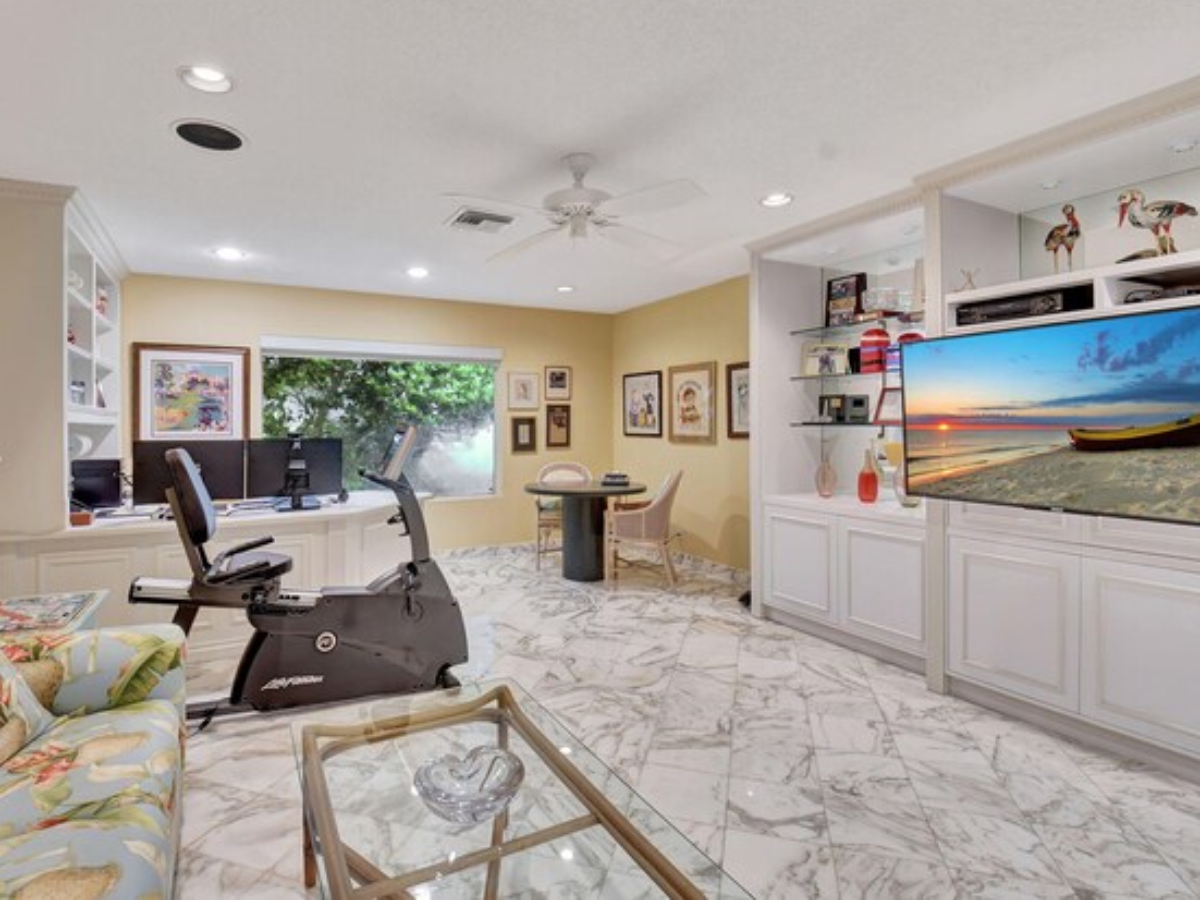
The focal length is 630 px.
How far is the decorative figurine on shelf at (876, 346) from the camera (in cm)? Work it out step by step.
Edge pixels: (874, 326), (874, 373)
Physical size ≈ 27.8 cm
Size in the image = 373 − 326 = 47 px
Depth = focal length × physical size ÷ size in the image = 630 × 27.8 ÷ 47 = 372.6 cm
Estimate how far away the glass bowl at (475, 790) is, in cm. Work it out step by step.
Edge pixels: (413, 782), (522, 782)
Physical size ≈ 28.5 cm
Size in the image = 522 − 413 = 109 px
Depth = focal length × physical size ÷ size in the image = 630 × 28.5 ÷ 109 = 164.7 cm
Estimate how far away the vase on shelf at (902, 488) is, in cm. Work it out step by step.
Edge pixels: (893, 465), (912, 508)
Physical size ≈ 25.9 cm
Size in the image = √((912 − 893)² + (508 − 465)²) = 47 px
Depth = focal length × physical size ÷ size in the image = 630 × 25.9 ÷ 47 = 347.2 cm
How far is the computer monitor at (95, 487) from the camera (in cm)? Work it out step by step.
Edge pixels: (69, 484), (122, 484)
Physical size ≈ 30.0 cm
Size in the image = 122 − 69 = 53 px
Depth = focal length × physical size ÷ size in the image = 630 × 30.0 ÷ 53 = 356.6 cm
